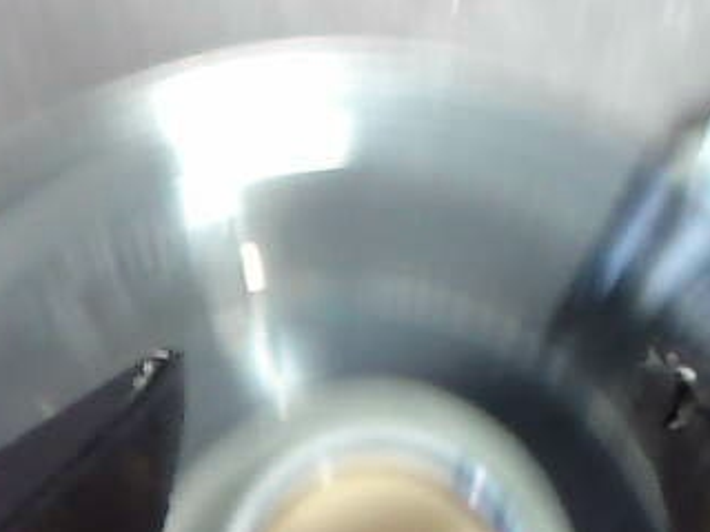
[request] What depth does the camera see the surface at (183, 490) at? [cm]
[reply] 18.2 cm
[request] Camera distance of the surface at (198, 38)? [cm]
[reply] 40.2 cm
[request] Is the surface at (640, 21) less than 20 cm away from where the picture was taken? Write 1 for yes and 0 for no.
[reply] 0
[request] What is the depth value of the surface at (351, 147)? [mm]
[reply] 260 mm
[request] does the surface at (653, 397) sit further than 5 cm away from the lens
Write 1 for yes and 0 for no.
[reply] 1
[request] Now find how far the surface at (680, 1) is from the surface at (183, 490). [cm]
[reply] 32.1 cm
